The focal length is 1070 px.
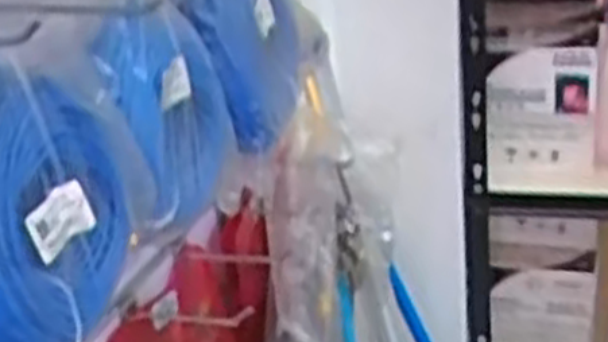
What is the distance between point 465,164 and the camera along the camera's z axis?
1361mm

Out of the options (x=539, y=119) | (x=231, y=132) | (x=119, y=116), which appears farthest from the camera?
(x=539, y=119)

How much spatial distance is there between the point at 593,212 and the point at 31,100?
1101 millimetres

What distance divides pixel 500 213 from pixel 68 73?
3.110 feet

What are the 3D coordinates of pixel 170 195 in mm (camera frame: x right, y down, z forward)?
(-91, 17, 732)

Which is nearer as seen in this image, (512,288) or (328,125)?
(328,125)

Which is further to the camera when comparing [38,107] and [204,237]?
[204,237]

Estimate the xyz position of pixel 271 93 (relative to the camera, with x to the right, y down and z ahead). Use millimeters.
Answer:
(-27, -64, 881)

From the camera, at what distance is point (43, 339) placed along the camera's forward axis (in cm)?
58.4

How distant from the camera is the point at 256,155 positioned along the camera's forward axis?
2.830 ft

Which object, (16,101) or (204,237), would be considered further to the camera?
(204,237)

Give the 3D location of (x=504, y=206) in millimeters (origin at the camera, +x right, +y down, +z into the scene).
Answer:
(272, 48, 1459)

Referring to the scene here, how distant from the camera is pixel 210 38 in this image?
79.2cm

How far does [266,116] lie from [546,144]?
2.049ft

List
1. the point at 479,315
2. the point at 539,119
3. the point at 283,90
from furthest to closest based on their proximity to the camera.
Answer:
the point at 479,315
the point at 539,119
the point at 283,90

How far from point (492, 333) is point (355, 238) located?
57.4cm

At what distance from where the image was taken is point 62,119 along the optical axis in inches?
23.69

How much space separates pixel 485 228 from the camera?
1.462m

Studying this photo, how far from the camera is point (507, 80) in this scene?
4.165 ft

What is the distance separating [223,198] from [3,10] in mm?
305

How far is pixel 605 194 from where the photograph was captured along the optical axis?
1.481 meters

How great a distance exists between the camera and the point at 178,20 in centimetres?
73.3

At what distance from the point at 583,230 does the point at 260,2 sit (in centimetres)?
77.5
